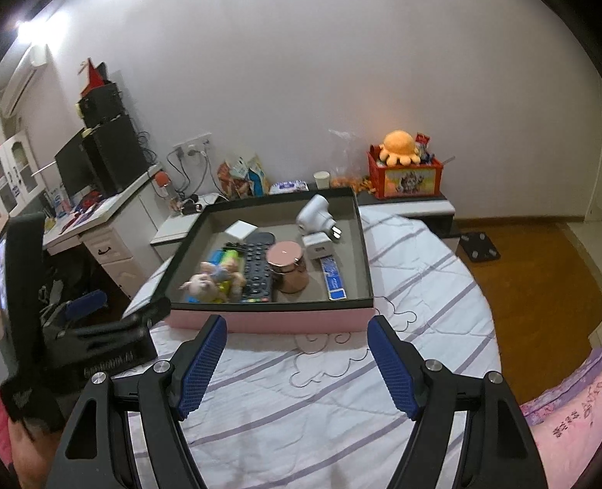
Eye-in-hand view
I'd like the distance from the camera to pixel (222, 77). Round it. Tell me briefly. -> Maybe 89 cm.
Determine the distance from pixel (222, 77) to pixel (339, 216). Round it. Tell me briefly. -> Just about 100 cm.
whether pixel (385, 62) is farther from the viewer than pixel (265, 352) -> Yes.
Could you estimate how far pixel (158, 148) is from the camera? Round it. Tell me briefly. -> Estimated at 112 cm.
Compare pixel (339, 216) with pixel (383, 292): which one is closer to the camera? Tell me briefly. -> Closer: pixel (383, 292)
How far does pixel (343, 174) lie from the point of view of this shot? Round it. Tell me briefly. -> Its depth is about 112 cm.
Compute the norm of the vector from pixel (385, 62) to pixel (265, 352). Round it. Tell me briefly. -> About 120 cm, straight-line.
